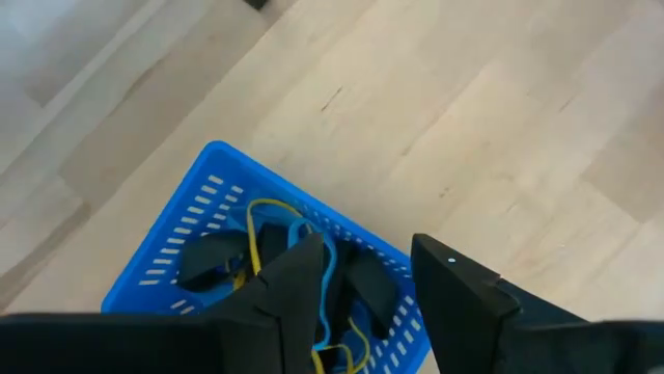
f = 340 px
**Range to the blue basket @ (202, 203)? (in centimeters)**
19.9 cm

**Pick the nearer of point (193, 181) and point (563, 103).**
point (193, 181)

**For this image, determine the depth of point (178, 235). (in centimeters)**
19.5 cm

